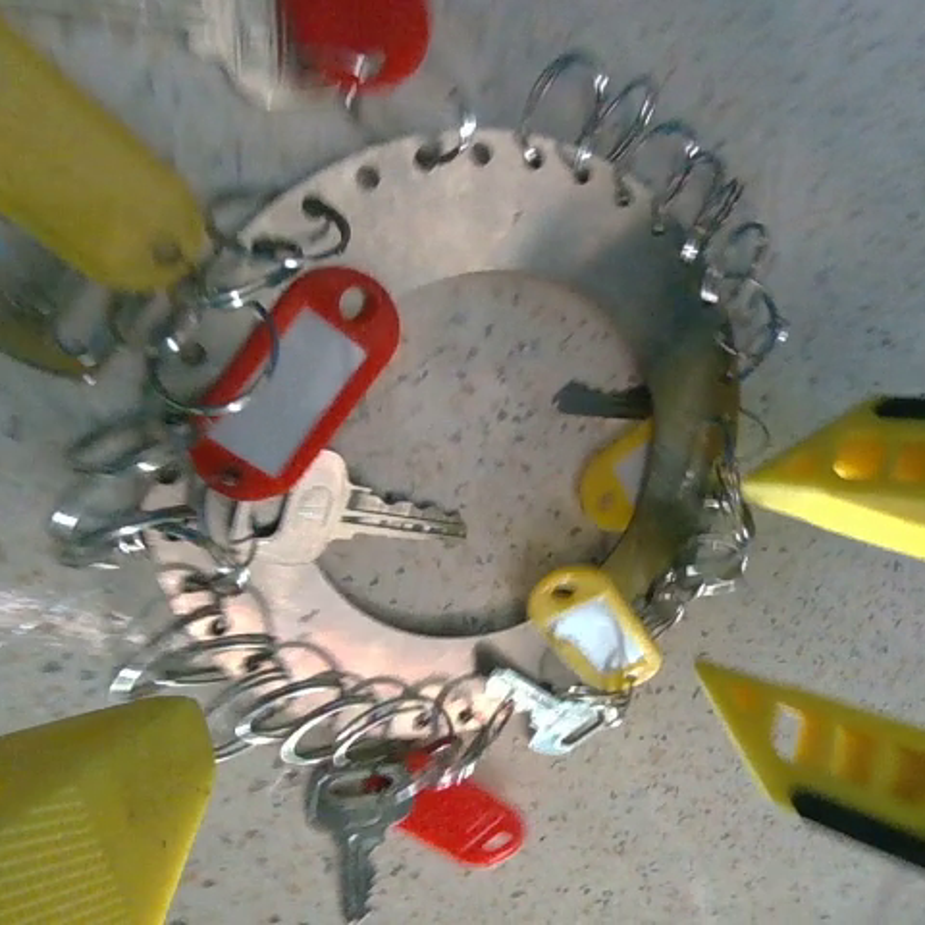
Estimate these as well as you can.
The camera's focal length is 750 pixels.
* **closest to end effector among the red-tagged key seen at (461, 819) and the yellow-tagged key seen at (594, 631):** yellow-tagged key
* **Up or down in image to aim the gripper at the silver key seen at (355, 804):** down
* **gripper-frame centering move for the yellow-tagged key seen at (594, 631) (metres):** right: 0.004, then down: 0.053
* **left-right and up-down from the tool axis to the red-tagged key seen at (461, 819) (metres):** left: 0.030, then down: 0.102
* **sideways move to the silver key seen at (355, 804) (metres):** left: 0.054
